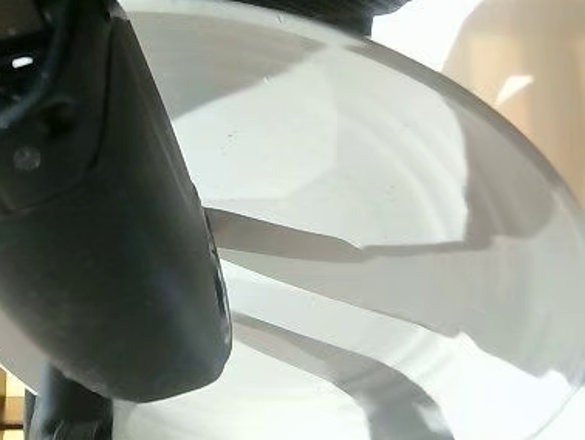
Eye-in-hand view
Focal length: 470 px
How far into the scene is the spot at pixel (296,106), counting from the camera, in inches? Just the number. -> 4.4
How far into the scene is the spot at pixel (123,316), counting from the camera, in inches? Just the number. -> 2.8
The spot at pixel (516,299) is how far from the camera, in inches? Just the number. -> 5.2
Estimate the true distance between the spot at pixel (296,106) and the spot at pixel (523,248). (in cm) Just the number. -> 6.3
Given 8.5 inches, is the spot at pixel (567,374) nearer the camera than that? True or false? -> true
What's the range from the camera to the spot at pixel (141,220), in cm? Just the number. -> 6.4
